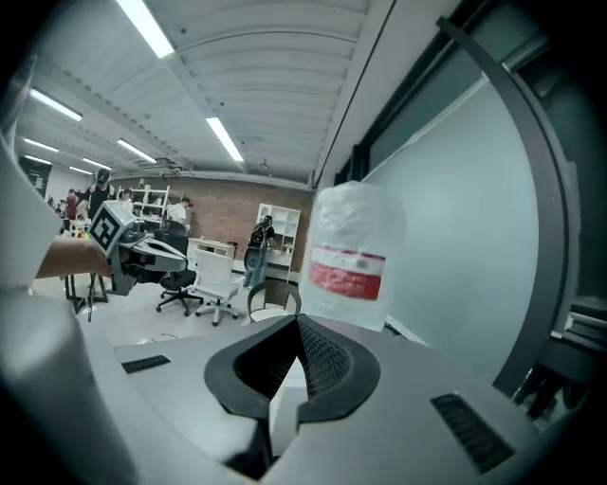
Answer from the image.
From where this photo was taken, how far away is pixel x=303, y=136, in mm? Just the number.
2131
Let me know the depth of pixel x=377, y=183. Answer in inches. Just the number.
49.5
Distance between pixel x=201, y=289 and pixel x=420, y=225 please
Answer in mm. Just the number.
2053
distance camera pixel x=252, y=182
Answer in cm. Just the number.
365.4
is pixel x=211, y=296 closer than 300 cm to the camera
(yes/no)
yes
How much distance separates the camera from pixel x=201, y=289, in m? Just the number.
1.391
